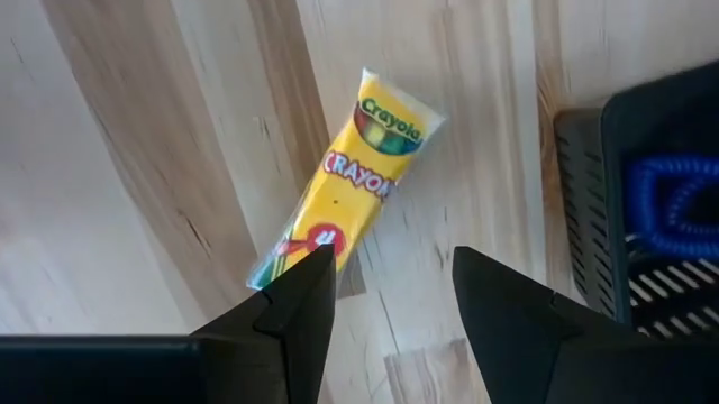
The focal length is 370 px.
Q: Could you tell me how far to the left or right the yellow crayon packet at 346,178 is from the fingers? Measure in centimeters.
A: From here, 1.6 cm left.
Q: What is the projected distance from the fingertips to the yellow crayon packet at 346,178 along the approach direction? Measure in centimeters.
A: About 3.0 cm, forward only.
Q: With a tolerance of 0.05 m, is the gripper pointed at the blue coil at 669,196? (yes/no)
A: No
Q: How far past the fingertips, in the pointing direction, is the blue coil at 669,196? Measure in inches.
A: 2.1 in along the approach axis.
